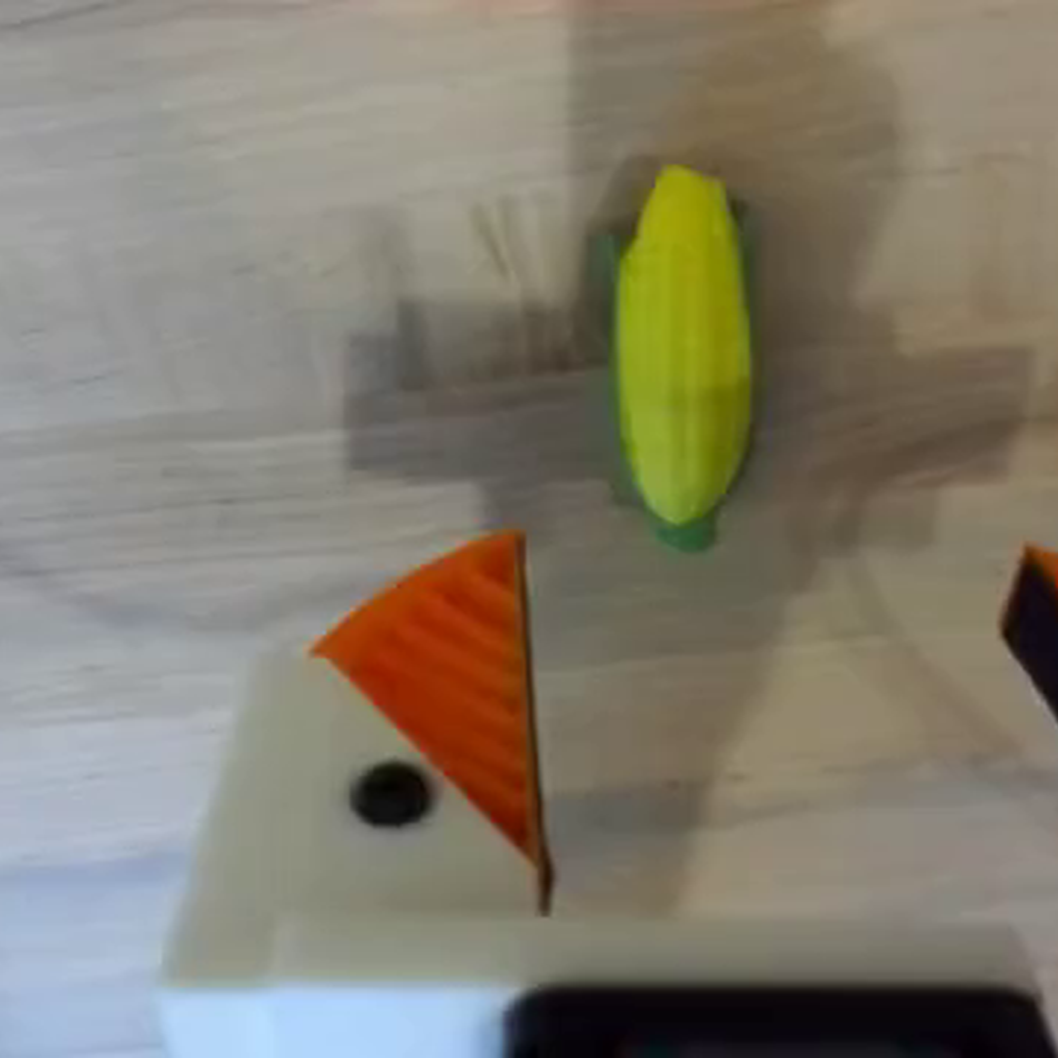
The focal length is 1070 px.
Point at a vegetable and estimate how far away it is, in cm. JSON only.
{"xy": [683, 348], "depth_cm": 25.2}
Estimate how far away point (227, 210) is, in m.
0.260
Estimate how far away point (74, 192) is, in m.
0.257
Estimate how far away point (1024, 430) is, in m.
0.297
